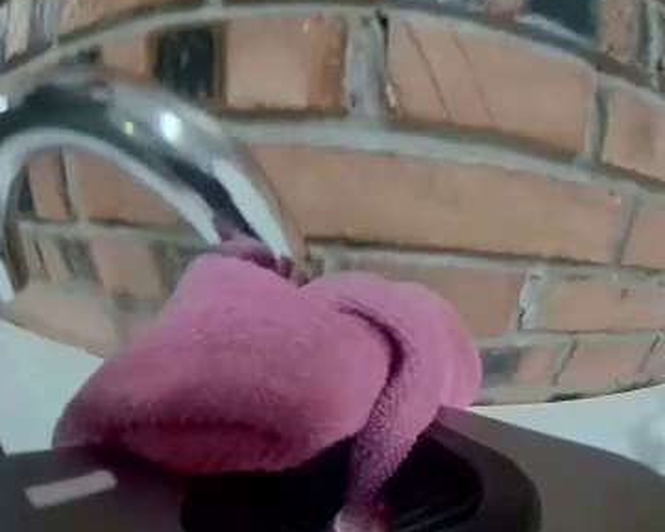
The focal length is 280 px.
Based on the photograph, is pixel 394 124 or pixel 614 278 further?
pixel 614 278

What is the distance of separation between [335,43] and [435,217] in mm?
97

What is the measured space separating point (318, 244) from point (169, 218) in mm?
90

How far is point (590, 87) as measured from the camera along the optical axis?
0.302ft

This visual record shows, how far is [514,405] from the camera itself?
8.23 inches

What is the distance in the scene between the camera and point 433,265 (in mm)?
151

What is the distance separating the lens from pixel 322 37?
0.342 ft

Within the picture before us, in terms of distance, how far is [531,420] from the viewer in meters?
0.200

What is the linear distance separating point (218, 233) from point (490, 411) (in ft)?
0.842

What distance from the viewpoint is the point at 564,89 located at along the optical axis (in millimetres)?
96

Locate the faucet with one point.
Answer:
(130,148)

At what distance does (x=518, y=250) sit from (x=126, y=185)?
0.769 ft

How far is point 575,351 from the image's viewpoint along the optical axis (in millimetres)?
174

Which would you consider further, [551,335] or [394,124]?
[551,335]

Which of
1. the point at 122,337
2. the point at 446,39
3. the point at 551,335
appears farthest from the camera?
the point at 122,337

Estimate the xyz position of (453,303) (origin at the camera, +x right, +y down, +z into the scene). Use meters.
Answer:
(0.075, 0.024, 0.163)

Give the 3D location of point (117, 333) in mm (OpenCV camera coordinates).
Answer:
(-186, 57, 211)

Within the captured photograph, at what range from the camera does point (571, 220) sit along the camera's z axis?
0.127m
